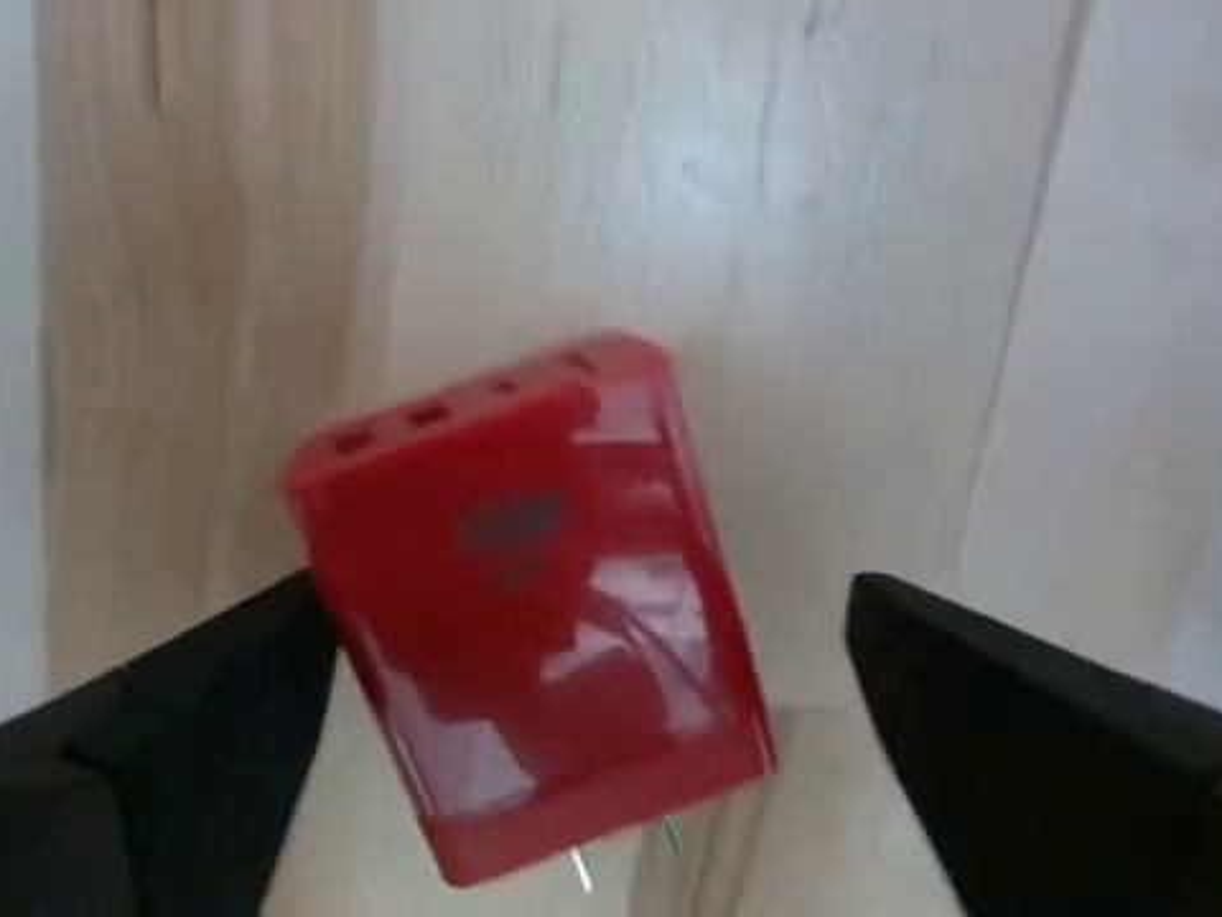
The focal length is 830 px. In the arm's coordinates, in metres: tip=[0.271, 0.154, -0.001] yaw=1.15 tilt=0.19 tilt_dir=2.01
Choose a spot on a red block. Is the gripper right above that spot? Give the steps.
Red block: pixel (533, 612)
Spot straight below the gripper: (601, 603)
Error right in the picture ≈ -0.011 m
Error up in the picture ≈ 0.005 m
Picture right, in the arm's axes = (cos(yaw), sin(yaw)) = (cos(1.15), sin(1.15)) = (0.408, 0.913)
Picture up, in the arm's axes = (-sin(yaw), cos(yaw)) = (-0.913, 0.408)
Move = error right * picture right + error up * picture up = -0.011 * (0.408, 0.913) + 0.005 * (-0.913, 0.408) = (-0.009, -0.008) m
Target = tip + move = (0.271, 0.154) + (-0.009, -0.008) = (0.262, 0.146) m
Length of the move = sqrt((-0.009)^2 + (-0.008)^2) = 0.012 m
Lined up (within 0.02 m)? 0.012 < 0.02, so yes
